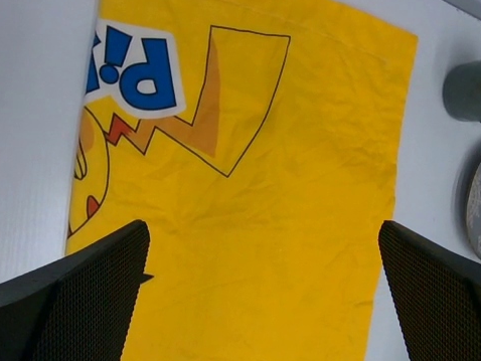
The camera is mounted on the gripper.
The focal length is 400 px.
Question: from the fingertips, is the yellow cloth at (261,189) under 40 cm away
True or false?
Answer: True

